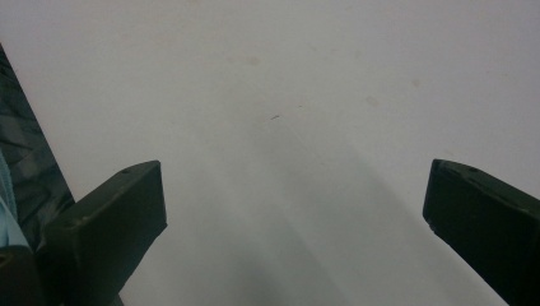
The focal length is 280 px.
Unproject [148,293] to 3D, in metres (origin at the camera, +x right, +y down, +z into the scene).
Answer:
(-0.061, 0.071, 0.139)

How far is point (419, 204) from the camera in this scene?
0.17 meters

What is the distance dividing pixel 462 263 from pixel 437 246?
0.60 inches

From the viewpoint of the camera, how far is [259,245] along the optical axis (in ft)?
0.50

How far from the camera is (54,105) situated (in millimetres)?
176

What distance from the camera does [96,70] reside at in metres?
0.19

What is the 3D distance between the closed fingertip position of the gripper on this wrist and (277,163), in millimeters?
59

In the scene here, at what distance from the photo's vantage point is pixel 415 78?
0.21m

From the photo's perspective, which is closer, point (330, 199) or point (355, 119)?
point (330, 199)

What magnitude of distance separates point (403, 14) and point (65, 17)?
281 millimetres

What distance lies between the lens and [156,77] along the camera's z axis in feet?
0.63

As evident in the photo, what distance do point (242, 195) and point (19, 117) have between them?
148mm

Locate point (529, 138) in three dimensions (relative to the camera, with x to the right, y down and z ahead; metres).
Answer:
(0.185, -0.010, 0.196)

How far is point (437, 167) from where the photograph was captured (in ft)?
0.30

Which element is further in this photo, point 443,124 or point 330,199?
point 443,124

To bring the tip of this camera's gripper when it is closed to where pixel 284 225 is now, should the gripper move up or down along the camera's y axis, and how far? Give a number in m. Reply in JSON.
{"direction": "down", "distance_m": 0.034}

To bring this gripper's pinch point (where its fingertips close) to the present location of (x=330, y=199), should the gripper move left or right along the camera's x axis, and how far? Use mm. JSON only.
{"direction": "right", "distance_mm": 27}

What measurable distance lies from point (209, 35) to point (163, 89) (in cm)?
6.2

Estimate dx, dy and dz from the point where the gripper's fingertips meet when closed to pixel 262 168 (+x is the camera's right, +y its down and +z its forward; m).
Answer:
(-0.013, 0.003, 0.056)

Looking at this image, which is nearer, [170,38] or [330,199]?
[330,199]

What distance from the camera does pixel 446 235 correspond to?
3.56 inches

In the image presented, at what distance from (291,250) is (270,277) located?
1.7 centimetres

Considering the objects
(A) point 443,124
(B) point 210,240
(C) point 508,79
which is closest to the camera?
(B) point 210,240

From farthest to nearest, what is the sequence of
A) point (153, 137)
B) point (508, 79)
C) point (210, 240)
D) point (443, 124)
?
point (508, 79), point (443, 124), point (153, 137), point (210, 240)

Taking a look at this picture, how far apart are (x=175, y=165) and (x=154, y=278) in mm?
62

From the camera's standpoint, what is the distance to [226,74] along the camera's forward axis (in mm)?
198

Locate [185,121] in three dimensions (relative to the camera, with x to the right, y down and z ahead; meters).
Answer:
(-0.054, -0.020, 0.178)
